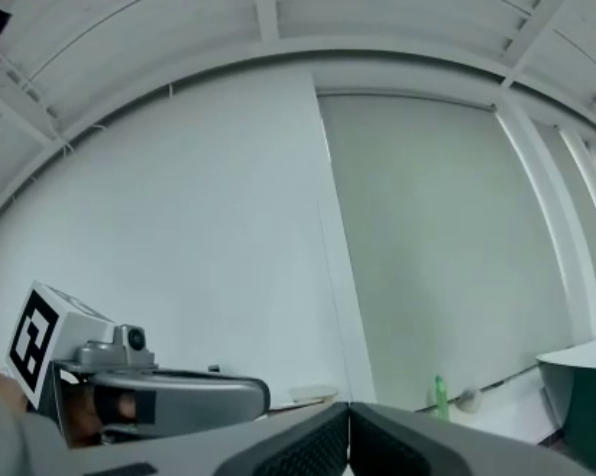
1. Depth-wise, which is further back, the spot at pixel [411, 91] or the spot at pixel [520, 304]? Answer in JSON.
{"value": "spot at pixel [411, 91]"}
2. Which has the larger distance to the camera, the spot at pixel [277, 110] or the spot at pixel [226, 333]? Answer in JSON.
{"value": "spot at pixel [277, 110]"}
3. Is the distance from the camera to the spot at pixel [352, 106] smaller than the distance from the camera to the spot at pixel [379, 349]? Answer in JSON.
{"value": false}
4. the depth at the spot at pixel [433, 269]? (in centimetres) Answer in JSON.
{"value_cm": 101.2}
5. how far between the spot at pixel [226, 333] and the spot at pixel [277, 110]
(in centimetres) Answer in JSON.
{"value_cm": 121.4}
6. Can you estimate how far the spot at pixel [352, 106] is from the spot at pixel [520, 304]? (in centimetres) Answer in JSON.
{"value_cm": 175.5}
